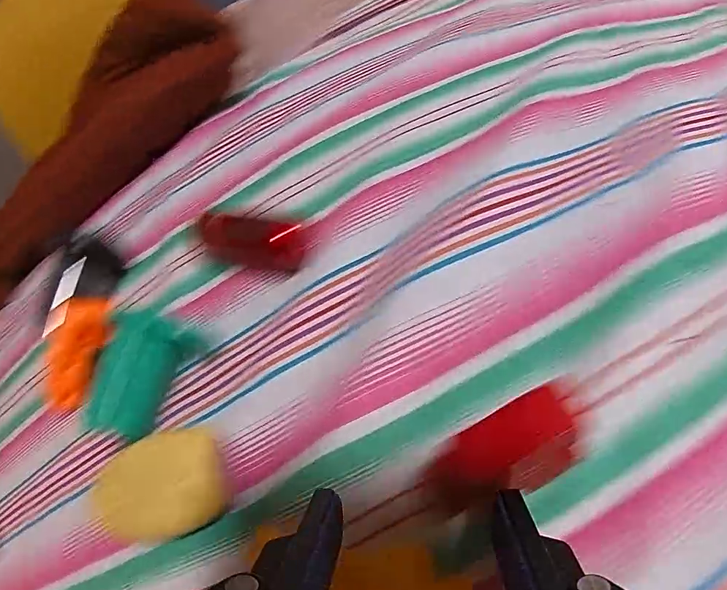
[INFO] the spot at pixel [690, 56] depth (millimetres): 206
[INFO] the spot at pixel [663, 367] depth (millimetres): 123
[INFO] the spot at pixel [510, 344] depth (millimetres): 147
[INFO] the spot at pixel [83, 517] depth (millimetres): 181
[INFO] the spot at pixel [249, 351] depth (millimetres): 191
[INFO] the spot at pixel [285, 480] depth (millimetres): 151
